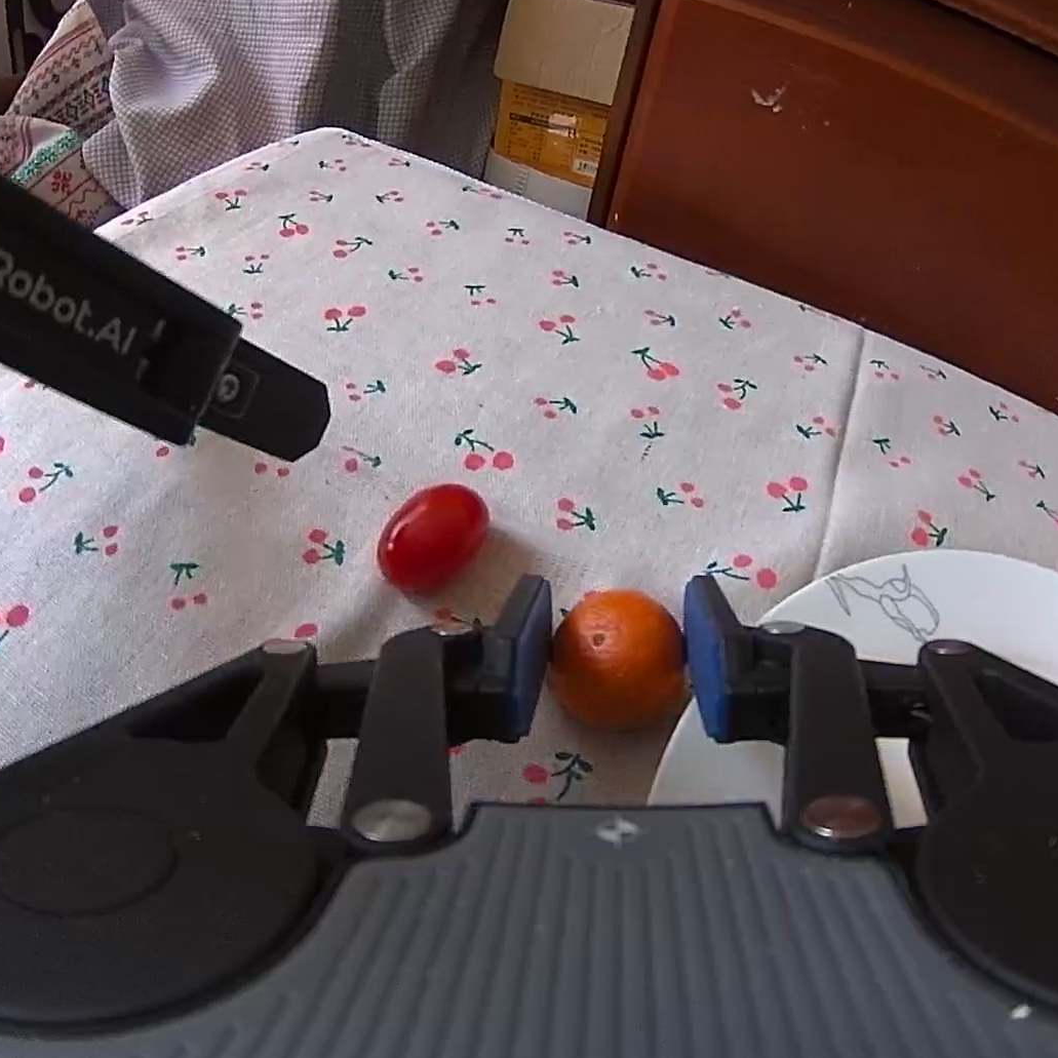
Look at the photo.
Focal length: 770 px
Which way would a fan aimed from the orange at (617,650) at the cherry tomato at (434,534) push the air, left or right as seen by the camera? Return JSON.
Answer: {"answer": "left"}
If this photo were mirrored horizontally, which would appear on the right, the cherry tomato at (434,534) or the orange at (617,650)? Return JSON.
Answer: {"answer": "the cherry tomato"}
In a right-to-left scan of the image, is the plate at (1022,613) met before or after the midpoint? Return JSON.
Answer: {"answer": "before"}
